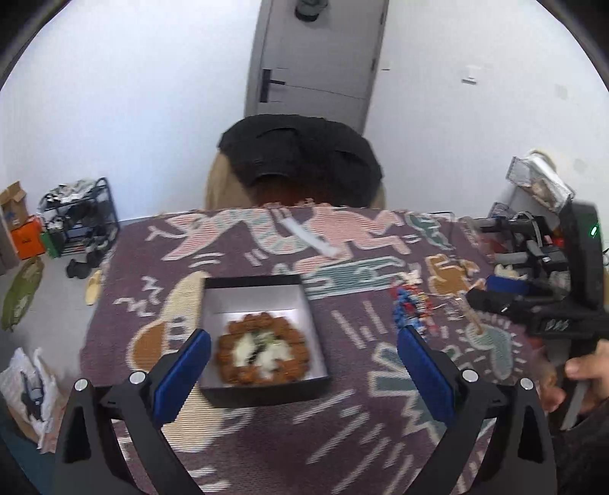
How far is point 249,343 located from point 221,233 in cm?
20.9

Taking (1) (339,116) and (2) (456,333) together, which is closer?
(2) (456,333)

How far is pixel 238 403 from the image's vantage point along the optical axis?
170 mm

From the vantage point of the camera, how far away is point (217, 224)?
14.79 inches

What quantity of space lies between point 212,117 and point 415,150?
50.06 inches

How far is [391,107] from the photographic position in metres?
1.23

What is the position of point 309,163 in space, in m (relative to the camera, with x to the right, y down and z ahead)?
(0.012, -0.263, 0.598)

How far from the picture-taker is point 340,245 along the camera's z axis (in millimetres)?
401

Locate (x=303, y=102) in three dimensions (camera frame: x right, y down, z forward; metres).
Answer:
(-0.012, -1.071, 1.329)

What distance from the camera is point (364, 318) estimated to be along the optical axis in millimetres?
287

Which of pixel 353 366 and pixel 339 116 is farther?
pixel 339 116

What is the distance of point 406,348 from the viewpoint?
0.10 m

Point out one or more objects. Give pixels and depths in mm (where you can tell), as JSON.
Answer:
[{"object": "brown bead bracelet", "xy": [263, 352]}, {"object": "black jacket", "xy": [300, 156], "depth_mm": 576}, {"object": "black box", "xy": [263, 392], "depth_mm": 157}, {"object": "white strip", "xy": [310, 237], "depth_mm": 394}, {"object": "tabletop", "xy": [380, 437], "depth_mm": 170}]

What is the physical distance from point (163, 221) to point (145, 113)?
1346 millimetres

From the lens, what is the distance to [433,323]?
11.51 inches

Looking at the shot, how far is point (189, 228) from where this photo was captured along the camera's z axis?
35.8cm

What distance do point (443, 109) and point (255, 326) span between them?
4.313 feet

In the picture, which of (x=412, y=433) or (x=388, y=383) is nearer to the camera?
(x=412, y=433)
